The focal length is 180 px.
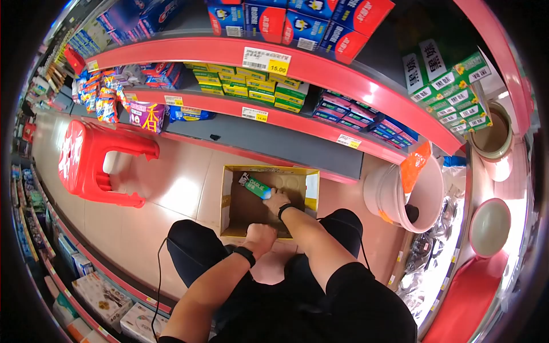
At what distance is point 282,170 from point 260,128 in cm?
18.0

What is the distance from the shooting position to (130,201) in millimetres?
673

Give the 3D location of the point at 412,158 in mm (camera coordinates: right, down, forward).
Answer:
(404, -41, 411)

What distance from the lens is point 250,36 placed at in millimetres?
163

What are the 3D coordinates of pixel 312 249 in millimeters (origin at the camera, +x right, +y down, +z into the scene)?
(75, 169, 352)

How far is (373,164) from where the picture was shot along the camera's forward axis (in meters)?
0.748

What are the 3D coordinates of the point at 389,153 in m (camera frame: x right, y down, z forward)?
(0.308, -0.051, 0.416)

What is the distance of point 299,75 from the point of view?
0.665 feet

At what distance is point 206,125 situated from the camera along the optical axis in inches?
25.02

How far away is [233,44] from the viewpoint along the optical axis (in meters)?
0.175

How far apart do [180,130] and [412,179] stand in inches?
34.57

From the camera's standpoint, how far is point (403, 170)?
440mm

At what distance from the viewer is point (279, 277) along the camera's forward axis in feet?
2.398

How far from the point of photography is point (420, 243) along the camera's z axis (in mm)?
630

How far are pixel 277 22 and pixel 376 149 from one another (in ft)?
1.318
